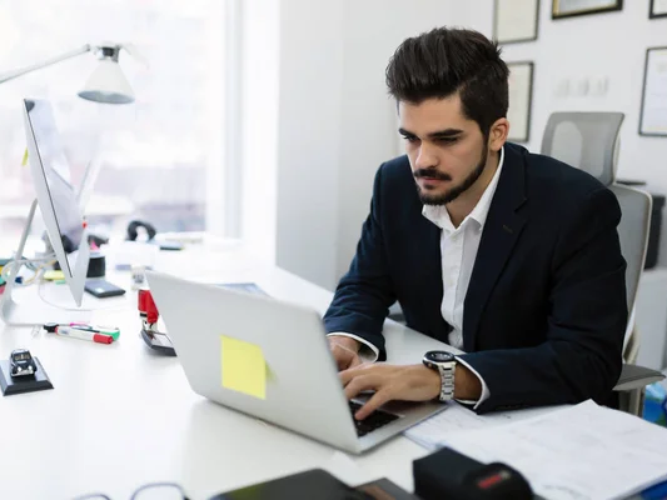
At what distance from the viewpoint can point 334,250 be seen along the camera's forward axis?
3292 millimetres

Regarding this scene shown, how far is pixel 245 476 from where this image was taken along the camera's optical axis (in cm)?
91

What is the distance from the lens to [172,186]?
129 inches

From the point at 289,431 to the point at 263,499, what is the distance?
0.26m

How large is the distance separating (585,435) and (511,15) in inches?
103

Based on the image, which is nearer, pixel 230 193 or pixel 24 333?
pixel 24 333

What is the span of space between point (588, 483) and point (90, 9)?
2829 millimetres

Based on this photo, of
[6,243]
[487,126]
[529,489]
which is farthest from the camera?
[6,243]

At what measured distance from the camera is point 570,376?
47.2 inches

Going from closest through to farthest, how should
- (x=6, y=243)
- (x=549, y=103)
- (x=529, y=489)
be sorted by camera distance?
(x=529, y=489)
(x=6, y=243)
(x=549, y=103)

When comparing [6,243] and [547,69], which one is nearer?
[6,243]

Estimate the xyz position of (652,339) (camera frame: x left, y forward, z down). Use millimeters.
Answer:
(-1188, 2607, 333)

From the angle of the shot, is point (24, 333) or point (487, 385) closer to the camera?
point (487, 385)

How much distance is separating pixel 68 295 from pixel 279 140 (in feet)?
4.71

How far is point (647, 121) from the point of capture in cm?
265

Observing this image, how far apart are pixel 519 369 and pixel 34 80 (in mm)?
2492

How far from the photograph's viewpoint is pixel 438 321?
1571mm

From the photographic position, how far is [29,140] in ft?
4.79

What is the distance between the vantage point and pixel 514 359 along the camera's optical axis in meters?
1.20

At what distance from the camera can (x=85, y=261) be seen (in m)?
1.77

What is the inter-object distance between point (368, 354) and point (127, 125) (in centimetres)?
214

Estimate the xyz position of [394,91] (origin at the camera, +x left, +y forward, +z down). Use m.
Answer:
(-0.13, 1.42, -0.32)

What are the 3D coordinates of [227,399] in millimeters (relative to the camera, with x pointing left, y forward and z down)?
(169, 1099, 237)
